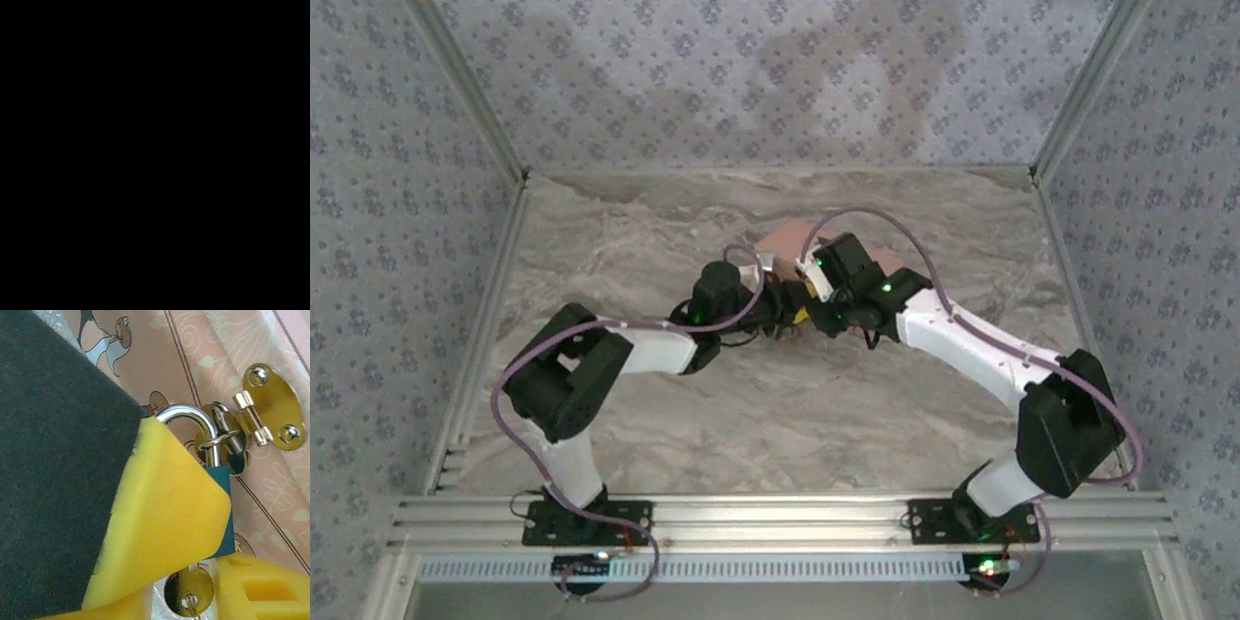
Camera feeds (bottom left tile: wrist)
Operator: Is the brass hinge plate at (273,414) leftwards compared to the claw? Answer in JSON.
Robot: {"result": false}
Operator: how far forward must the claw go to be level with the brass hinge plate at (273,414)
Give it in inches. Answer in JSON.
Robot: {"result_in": 0.6}
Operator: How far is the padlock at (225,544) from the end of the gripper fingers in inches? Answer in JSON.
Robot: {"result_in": 0.8}
